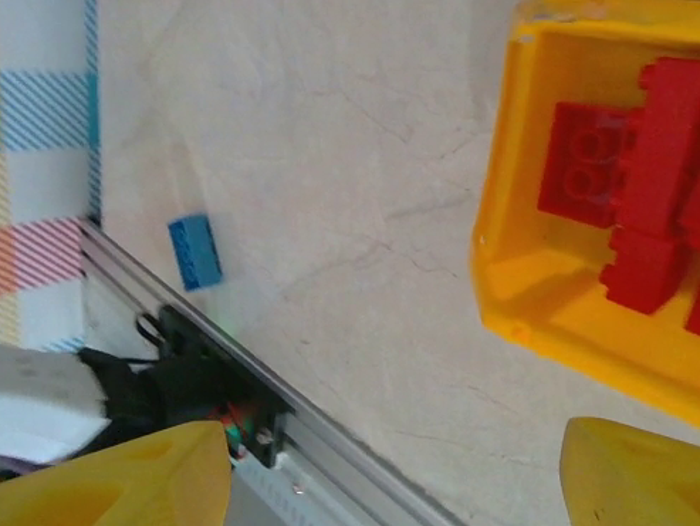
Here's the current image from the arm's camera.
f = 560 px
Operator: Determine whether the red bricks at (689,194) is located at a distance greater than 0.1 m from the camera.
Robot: Yep.
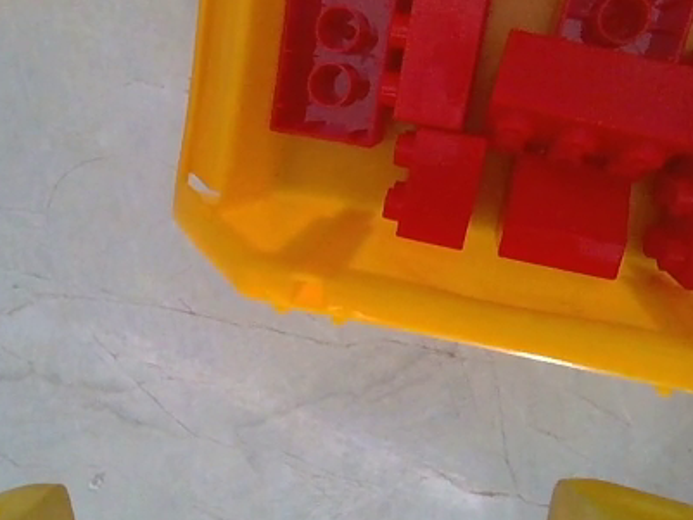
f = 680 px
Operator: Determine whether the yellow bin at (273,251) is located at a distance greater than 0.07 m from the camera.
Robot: Yep.
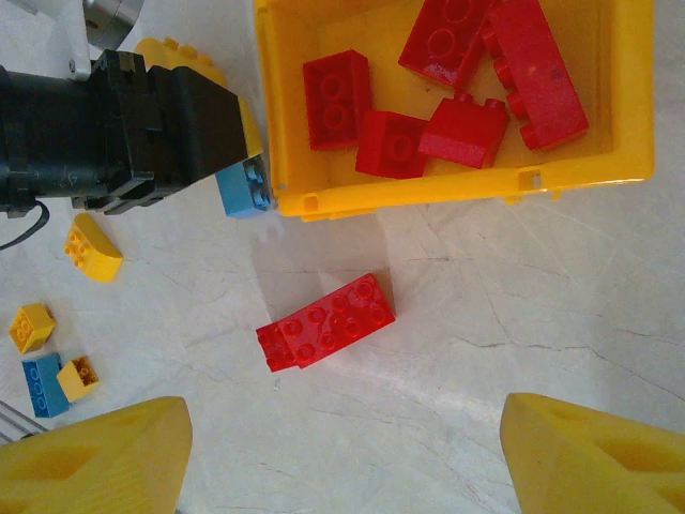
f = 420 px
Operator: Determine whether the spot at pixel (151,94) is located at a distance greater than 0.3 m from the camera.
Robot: Nope.
